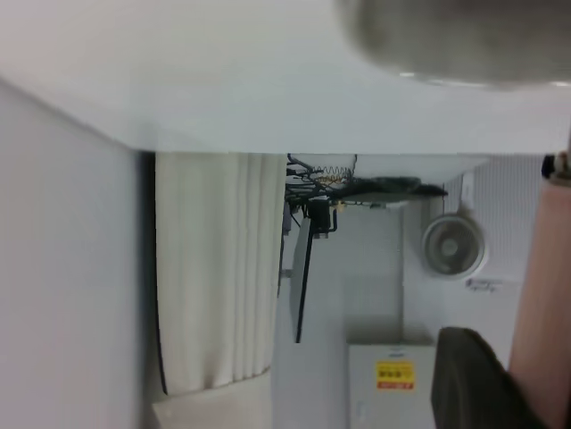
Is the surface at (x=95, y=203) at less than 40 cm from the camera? No.
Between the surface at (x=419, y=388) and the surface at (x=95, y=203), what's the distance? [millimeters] 2751
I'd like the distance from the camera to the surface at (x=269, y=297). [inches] 33
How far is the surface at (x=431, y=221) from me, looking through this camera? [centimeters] 251
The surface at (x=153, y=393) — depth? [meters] 0.84
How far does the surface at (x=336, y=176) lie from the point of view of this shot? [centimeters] 158
